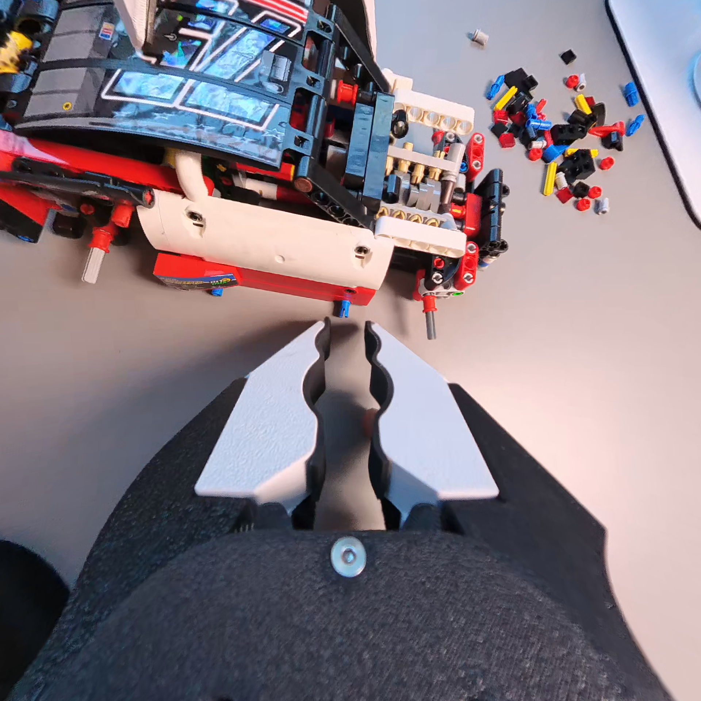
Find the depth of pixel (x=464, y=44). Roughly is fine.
20 centimeters

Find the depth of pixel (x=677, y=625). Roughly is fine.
16 centimeters

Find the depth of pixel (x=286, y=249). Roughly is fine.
12 centimeters

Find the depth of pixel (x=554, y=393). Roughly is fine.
17 centimeters

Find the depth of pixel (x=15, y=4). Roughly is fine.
10 centimeters

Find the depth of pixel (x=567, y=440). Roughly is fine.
17 centimeters

